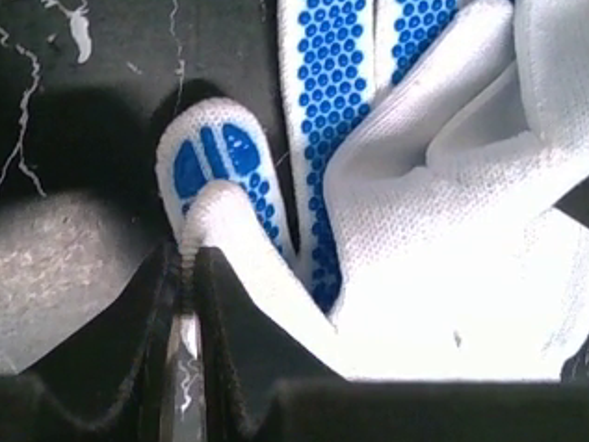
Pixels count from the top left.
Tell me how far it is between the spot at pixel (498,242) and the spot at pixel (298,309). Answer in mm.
It's about 59 mm.
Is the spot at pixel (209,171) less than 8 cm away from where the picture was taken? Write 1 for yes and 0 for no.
0
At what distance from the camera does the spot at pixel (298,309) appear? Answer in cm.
About 17.3 cm from the camera.
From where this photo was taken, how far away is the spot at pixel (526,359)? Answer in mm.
About 239 mm.
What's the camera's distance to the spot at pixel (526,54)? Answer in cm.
Estimated at 20.0 cm.
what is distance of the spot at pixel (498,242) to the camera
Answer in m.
It's roughly 0.198 m from the lens.
